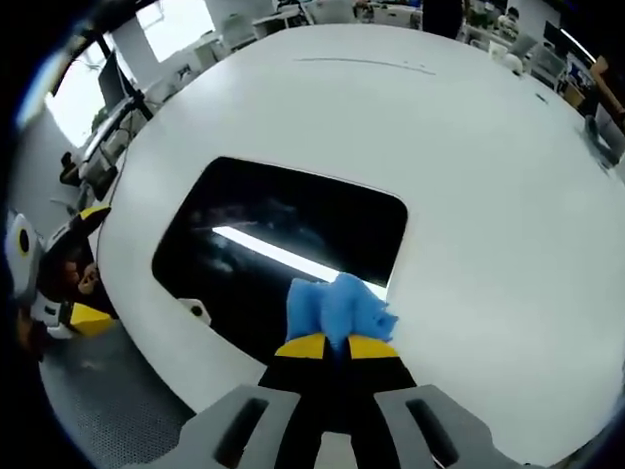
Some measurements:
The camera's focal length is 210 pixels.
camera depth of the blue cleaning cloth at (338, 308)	108 mm.
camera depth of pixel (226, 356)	140 mm.
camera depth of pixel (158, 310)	169 mm.
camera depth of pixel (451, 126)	197 mm.
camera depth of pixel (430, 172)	174 mm.
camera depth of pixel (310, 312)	114 mm.
